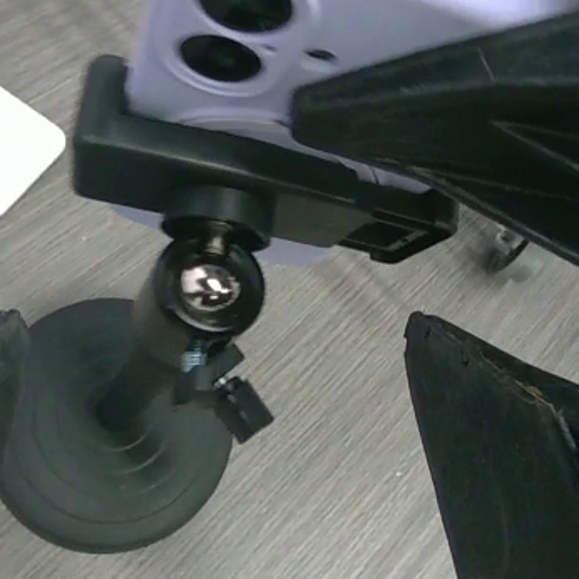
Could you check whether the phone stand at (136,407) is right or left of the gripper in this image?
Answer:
left
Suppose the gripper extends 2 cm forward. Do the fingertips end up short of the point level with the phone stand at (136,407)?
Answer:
Yes
